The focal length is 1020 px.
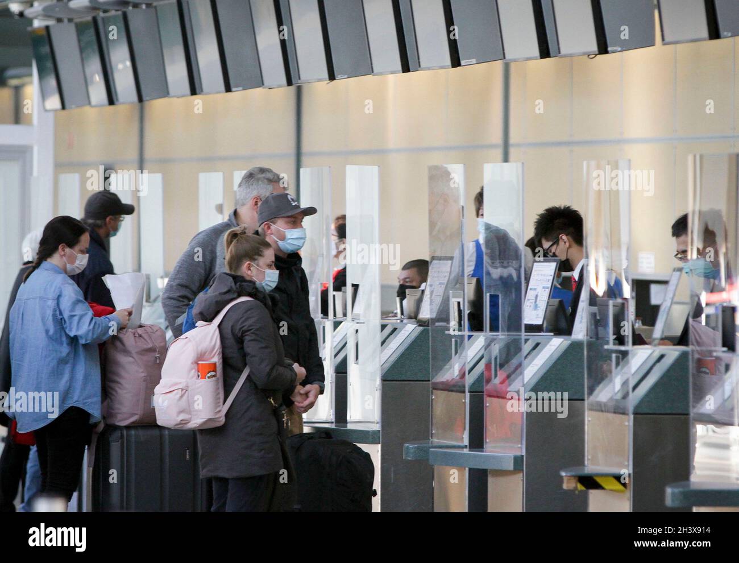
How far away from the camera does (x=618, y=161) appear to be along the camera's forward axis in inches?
148

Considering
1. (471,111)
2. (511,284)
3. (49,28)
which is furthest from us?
(49,28)

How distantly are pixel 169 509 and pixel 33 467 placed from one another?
117cm

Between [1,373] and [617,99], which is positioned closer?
[1,373]

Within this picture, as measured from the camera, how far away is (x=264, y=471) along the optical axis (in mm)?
3682

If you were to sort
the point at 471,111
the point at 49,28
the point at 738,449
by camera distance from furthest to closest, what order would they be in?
1. the point at 49,28
2. the point at 471,111
3. the point at 738,449

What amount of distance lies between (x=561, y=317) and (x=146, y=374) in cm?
179

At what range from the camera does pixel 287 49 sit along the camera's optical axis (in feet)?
36.5

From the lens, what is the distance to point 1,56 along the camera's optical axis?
13.6m

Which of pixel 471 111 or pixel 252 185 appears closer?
pixel 252 185

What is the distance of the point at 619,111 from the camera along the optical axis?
32.5 ft

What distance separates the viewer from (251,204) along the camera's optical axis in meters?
4.63

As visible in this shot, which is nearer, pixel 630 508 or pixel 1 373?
pixel 630 508

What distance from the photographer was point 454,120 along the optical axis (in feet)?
36.6

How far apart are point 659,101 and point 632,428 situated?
672 cm

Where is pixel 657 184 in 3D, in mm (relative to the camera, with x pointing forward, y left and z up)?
(9664, -2738, 920)

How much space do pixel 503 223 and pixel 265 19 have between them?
7661 mm

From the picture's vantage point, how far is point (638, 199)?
9.92 metres

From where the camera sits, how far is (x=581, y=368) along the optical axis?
393 centimetres

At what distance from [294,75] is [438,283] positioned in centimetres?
733

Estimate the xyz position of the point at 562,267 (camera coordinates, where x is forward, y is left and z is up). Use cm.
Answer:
(618, -117, 8)

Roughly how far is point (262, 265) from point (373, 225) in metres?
0.93

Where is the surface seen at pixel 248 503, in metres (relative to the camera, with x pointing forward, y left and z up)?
(3.70, 0.44, -0.81)
